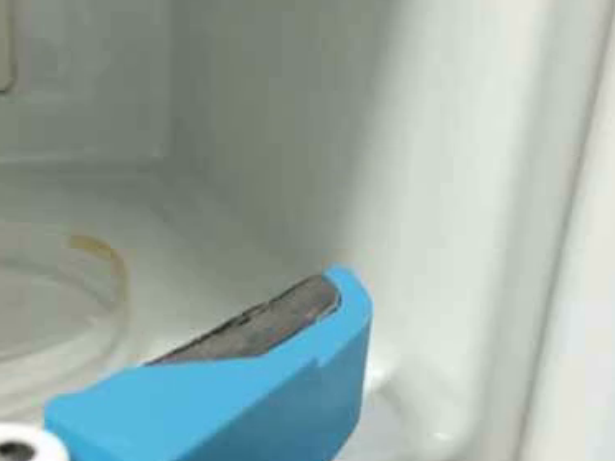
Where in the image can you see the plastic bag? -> no plastic bag visible
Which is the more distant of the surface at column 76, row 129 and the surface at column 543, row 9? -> surface at column 76, row 129
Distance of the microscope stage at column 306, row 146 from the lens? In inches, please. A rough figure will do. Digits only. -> not in view
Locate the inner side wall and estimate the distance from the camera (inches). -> column 375, row 48, 9 inches
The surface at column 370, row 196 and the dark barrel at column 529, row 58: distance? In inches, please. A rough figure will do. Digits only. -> not visible
